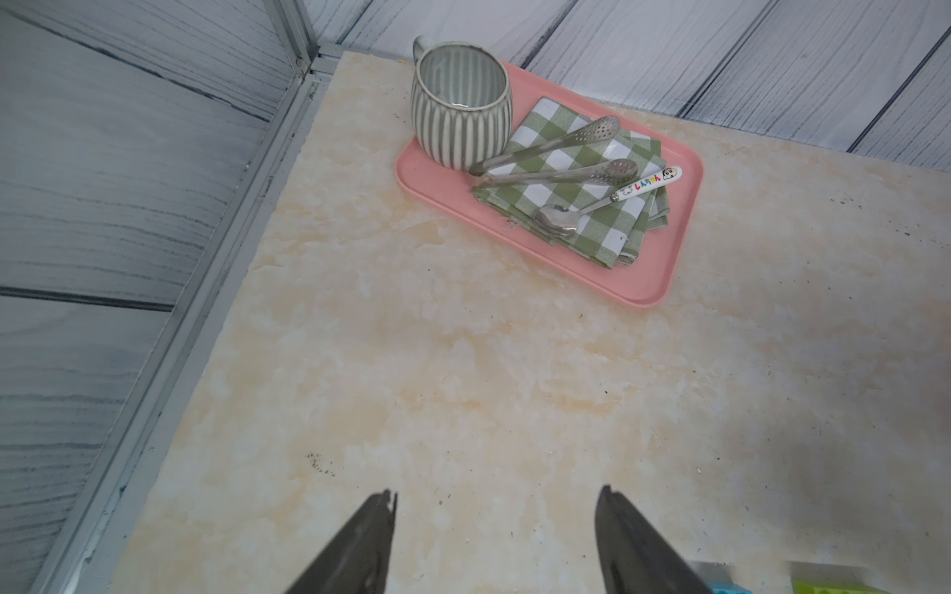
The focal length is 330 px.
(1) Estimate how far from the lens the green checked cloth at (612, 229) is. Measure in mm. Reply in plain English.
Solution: 338 millimeters from the camera.
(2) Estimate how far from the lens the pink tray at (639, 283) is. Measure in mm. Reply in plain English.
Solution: 335 millimeters from the camera.
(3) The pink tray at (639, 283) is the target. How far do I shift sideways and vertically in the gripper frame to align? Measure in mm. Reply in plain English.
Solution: To line the gripper up with the pink tray at (639, 283) in its own frame, it should move 155 millimeters to the right and 39 millimeters down.
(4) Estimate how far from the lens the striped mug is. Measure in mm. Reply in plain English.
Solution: 347 millimeters from the camera.
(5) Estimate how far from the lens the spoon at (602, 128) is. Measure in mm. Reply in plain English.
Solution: 367 millimeters from the camera.
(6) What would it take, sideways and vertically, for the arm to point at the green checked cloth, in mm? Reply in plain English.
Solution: Needs 129 millimeters to the right and 5 millimeters up to point at the green checked cloth.
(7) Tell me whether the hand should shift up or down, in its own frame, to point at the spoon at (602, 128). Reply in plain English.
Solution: In the tool frame, pointing straight at the spoon at (602, 128) requires the gripper to move up.
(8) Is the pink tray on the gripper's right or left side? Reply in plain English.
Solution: Right, judging by the image.
